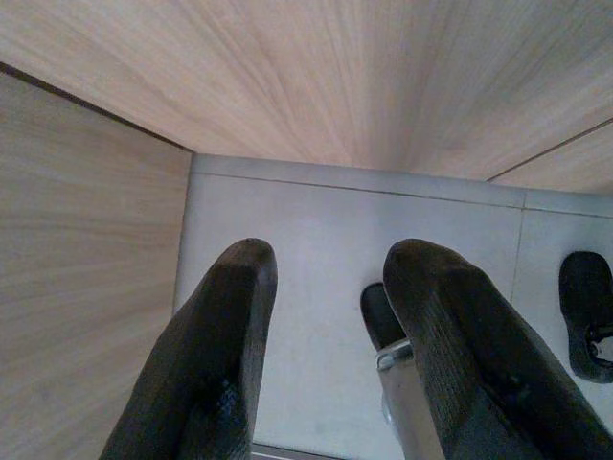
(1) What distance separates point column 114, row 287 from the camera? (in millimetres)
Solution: 536 millimetres
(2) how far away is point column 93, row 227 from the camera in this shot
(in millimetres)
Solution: 480 millimetres
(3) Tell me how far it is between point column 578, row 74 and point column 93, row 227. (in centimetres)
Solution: 50.1 centimetres
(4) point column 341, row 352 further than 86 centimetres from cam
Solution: nope
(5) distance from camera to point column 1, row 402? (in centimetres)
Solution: 38.7 centimetres
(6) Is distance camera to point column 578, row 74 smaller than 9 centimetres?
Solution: nope
